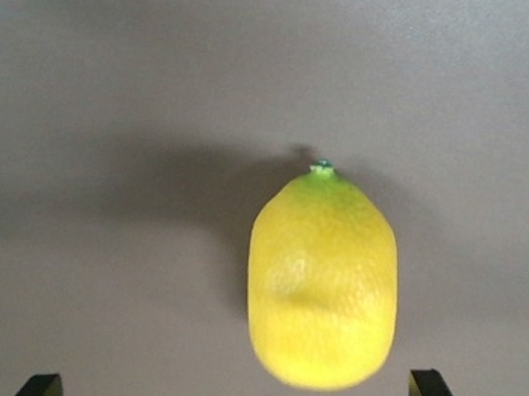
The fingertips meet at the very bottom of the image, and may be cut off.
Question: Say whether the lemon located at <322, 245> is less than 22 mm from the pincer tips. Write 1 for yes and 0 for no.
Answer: 0

